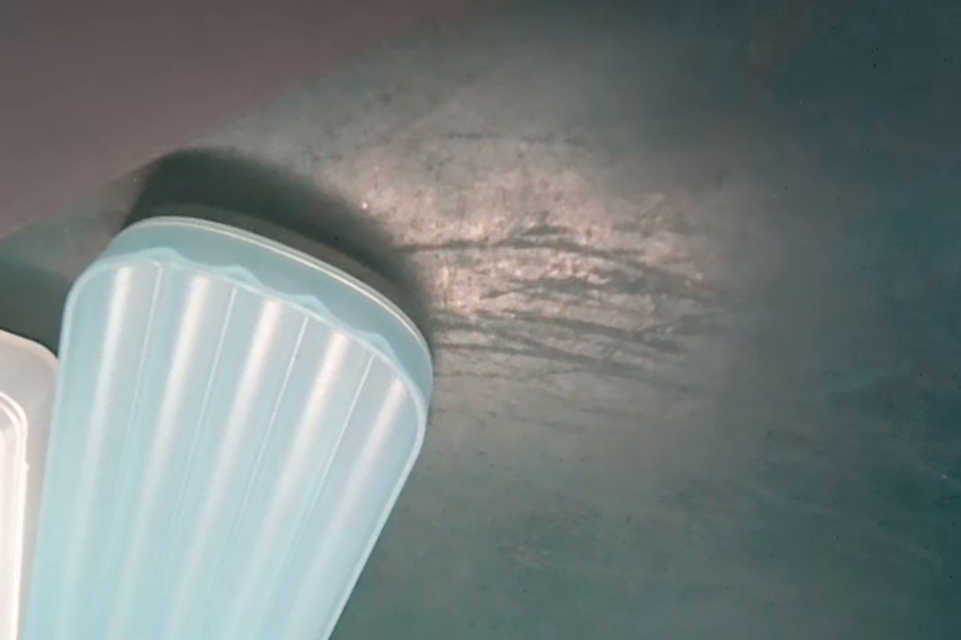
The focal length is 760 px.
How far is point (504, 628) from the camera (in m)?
0.21
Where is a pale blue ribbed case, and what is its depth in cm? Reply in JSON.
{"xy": [246, 376], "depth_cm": 15.0}
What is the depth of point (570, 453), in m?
0.17
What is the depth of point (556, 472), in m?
0.18
